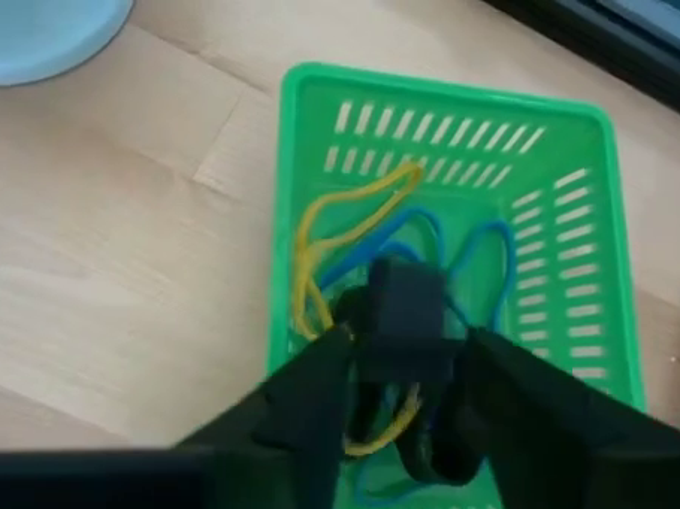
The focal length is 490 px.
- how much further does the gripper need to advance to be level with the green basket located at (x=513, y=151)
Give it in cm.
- 9.2 cm
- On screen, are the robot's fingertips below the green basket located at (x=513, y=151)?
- yes
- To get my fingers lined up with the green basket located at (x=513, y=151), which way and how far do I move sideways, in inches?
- 1.8 in right
